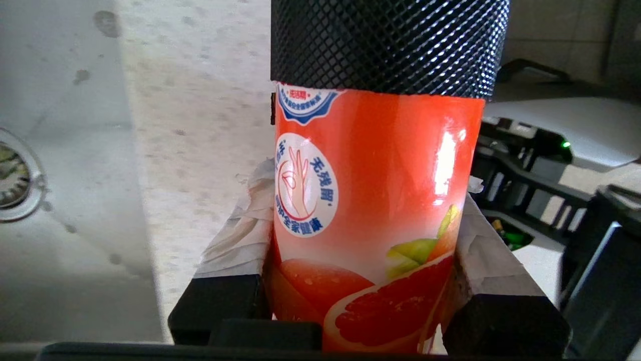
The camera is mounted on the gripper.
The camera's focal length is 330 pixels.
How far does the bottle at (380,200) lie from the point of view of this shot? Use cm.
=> Roughly 7.5 cm.
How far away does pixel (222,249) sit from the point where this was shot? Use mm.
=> Roughly 93 mm.
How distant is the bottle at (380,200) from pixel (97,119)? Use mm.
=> Roughly 390 mm.
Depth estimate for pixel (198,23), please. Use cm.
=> Roughly 14.7 cm.
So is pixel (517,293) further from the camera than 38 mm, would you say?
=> Yes.
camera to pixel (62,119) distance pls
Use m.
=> Roughly 0.354 m.
